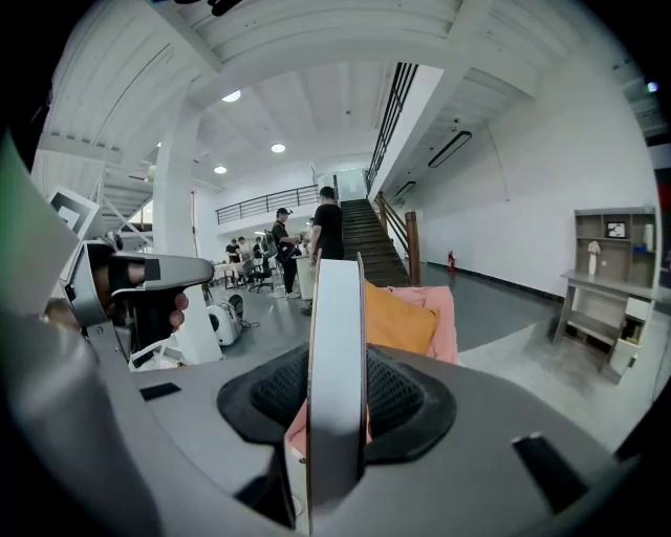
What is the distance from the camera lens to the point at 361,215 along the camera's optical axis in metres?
5.121

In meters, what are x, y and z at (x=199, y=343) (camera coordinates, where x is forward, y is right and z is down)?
(0.902, -1.047, 0.584)

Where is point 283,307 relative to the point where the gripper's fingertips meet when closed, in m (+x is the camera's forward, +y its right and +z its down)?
(2.255, -0.835, 0.591)

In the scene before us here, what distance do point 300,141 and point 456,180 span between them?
19.463 ft

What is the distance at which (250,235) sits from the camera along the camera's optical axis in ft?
22.745

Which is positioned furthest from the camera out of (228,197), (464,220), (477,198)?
(228,197)

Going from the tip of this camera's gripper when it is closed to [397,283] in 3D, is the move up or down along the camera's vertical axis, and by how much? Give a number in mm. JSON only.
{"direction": "down", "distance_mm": 248}

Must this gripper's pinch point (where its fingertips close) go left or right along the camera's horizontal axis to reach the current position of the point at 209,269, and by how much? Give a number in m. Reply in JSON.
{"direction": "left", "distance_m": 0.132}

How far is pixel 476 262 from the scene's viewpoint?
7.940ft

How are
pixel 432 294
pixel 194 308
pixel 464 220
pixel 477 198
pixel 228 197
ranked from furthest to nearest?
pixel 228 197 > pixel 464 220 > pixel 477 198 > pixel 194 308 > pixel 432 294

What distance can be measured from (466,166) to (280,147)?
6.155 m

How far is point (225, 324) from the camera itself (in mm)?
1276

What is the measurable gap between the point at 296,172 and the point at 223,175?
12.062 ft

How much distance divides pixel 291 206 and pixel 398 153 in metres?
5.338

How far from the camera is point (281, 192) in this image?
21.459 ft

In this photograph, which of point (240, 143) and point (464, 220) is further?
point (240, 143)

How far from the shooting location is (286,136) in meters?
4.983

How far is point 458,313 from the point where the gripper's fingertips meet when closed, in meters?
1.980

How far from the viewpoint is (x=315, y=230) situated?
1.736m

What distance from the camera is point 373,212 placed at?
5175mm

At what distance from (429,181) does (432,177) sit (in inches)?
8.21

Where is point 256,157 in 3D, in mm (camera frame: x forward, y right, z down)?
(5673, -3559, -4814)

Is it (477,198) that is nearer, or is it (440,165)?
(477,198)

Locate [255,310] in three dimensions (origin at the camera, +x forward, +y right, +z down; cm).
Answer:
(230.6, -131.0, 70.6)

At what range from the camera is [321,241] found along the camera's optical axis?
5.693 ft

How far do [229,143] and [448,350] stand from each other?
785.0 centimetres

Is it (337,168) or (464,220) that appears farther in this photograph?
(337,168)
